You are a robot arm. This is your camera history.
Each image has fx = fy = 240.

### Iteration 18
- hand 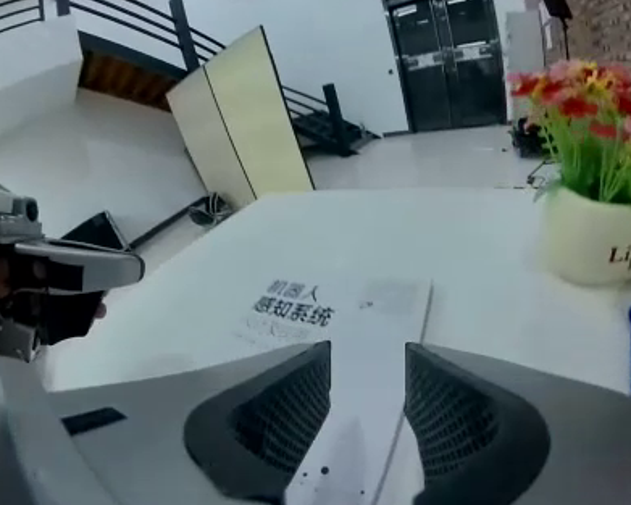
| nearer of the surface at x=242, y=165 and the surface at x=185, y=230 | The surface at x=242, y=165 |

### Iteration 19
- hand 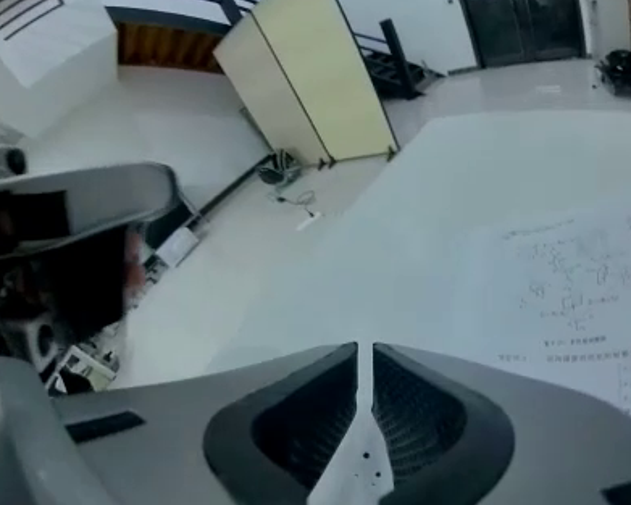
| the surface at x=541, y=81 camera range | 1.8 m |
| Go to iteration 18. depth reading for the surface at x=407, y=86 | 3.9 m |
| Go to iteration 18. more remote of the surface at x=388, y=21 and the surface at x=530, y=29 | The surface at x=388, y=21 |
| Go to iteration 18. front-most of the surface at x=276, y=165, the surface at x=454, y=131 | The surface at x=276, y=165 |
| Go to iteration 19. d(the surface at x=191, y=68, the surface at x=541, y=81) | 5.2 m |
